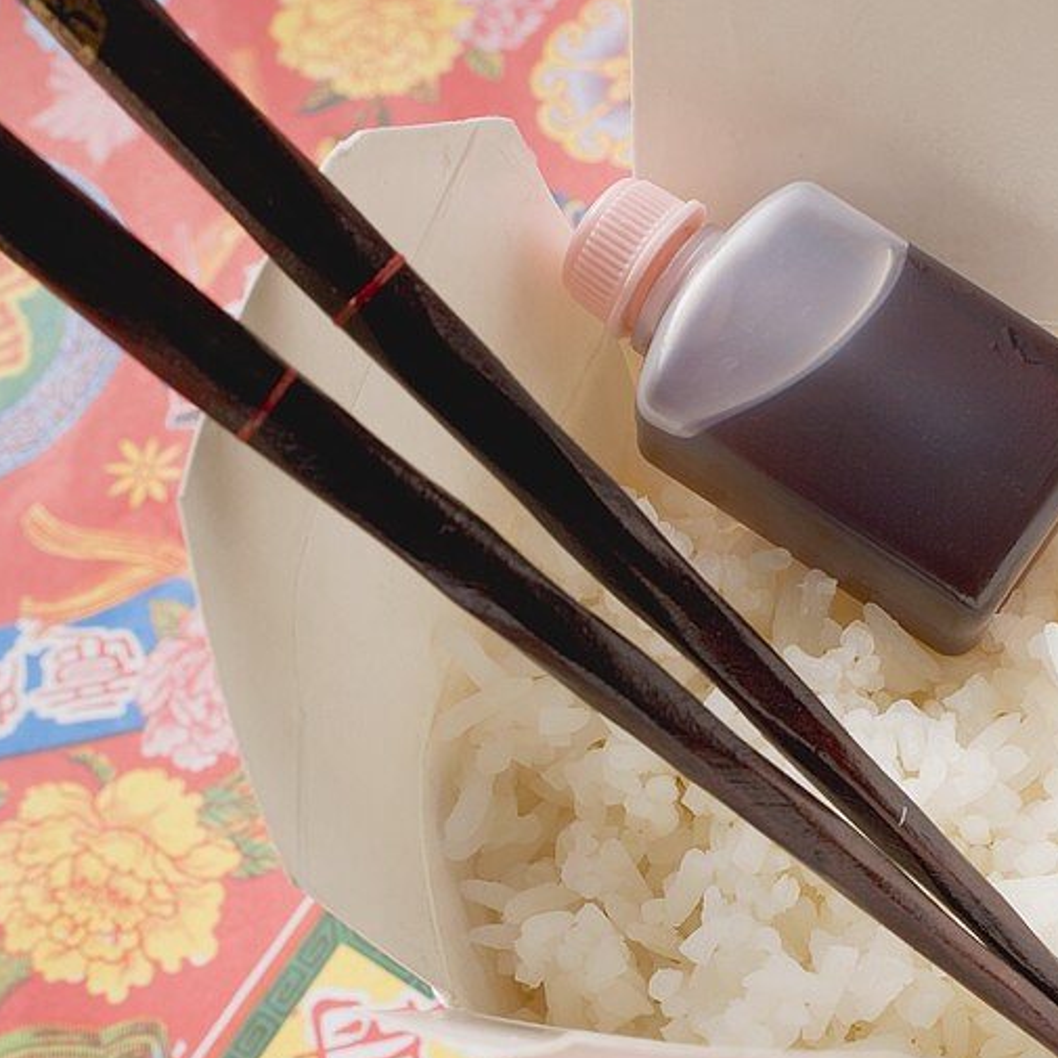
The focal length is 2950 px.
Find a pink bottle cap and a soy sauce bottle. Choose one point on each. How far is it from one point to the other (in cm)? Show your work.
Pink bottle cap: pixel (627, 248), depth ≈ 36.5 cm
Soy sauce bottle: pixel (849, 394), depth ≈ 35.6 cm
Gap across the image ≈ 3.3 cm
Depth gap = 36.5 - 35.6 = 0.9 cm
Total distance = sqrt(gap across the image^2 + depth gap^2) = sqrt(3.3^2 + 0.9^2) = 3.4 cm
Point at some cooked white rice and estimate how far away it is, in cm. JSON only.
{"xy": [987, 742], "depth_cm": 36.6}
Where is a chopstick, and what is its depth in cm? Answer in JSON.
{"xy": [466, 386], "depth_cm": 31.1}
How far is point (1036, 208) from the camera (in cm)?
37.8
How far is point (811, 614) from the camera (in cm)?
37.9
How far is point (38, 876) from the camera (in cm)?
46.1
